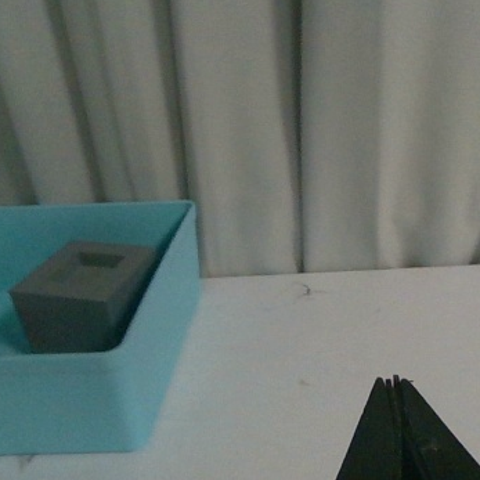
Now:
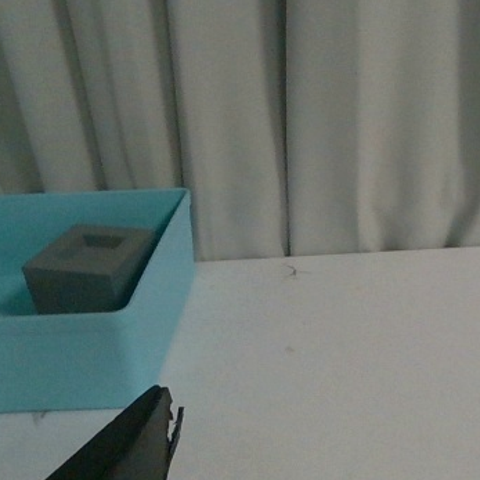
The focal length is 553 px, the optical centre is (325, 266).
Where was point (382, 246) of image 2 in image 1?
[403, 263]
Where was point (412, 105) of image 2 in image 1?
[440, 111]
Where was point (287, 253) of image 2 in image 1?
[300, 270]
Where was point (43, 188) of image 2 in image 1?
[36, 198]
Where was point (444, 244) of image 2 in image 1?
[471, 260]
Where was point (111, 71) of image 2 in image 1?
[108, 73]
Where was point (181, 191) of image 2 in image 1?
[186, 204]
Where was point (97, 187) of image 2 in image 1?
[94, 197]
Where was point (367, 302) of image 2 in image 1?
[388, 327]
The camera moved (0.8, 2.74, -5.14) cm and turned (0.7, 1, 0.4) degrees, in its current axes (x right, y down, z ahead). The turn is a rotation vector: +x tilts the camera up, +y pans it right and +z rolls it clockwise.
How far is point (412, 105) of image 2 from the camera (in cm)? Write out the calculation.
Same point in image 1: (440, 111)
Lens distortion: small
Without the rotation = (440, 111) rotated by (-0.7, -1, -0.4) degrees = (429, 118)
Shift in x = 429 - 412 = 17 px
Pixels from centre = 429 - 325 = 104 px
Depth = (focal length · move right - pixels from centre · move ahead) / shift = (553 · 0.8 - 104 · (-5.14)) / 17 = (442.4 - (-534.56)) / 17 = 976.96 / 17 = 57.5 cm
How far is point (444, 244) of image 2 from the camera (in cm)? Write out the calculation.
Same point in image 1: (471, 260)
Lens distortion: small
Without the rotation = (471, 260) rotated by (-0.7, -1, -0.4) degrees = (461, 266)
Shift in y = 266 - 244 = 22 px
Pixels from centre = 266 - 266 = 0 px
Depth = (focal length · move down - pixels from centre · move ahead) / shift = (553 · 2.74 - 0 · (-5.14)) / 22 = (1515.22 - 0) / 22 = 1515.22 / 22 = 68.9 cm
